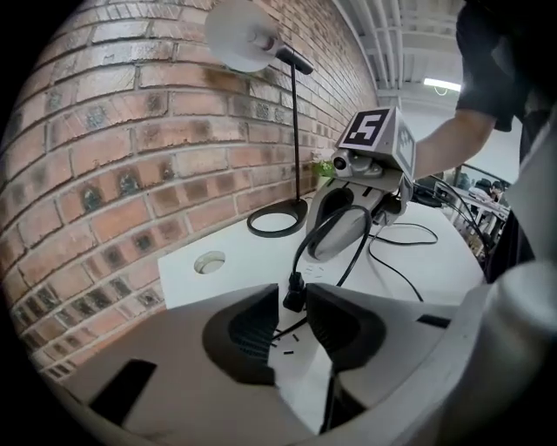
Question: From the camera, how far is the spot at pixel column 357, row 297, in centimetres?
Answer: 6.6 cm

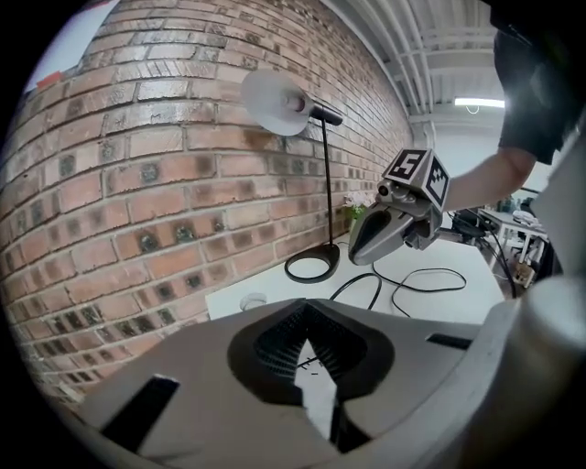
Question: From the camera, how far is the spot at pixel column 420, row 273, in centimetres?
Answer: 30.0 cm

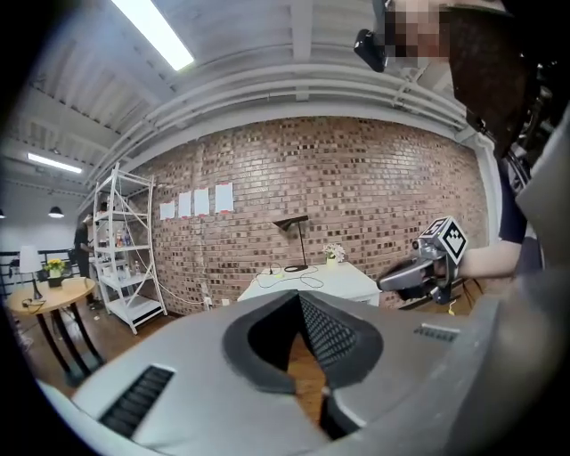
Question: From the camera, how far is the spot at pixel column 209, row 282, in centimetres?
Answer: 125.1 cm

